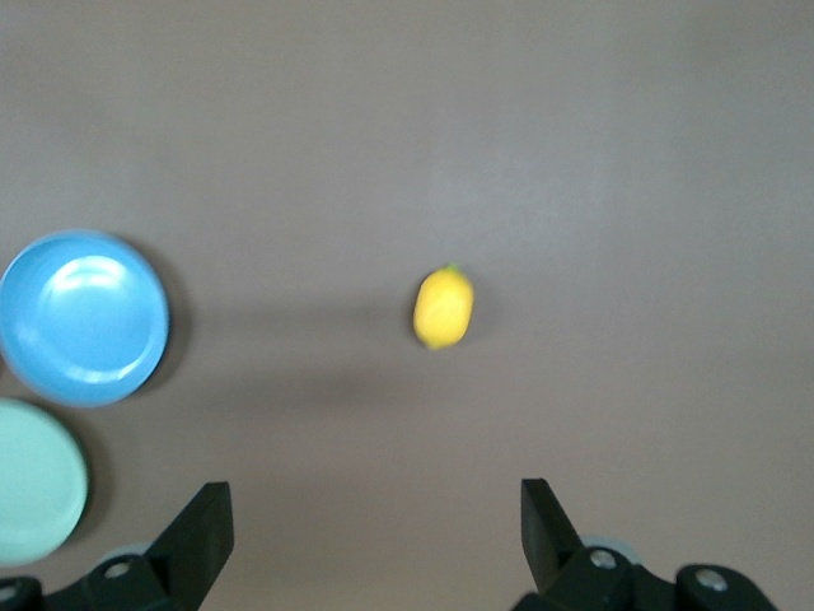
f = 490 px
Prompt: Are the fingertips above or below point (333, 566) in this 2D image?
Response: The fingertips appear above point (333, 566) in the 2D image.

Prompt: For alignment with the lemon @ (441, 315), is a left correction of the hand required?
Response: No

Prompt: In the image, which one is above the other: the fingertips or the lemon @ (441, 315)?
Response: In the image, the lemon @ (441, 315) is above the fingertips.

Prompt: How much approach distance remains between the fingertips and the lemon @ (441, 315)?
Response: Around 0.349 meters forward.

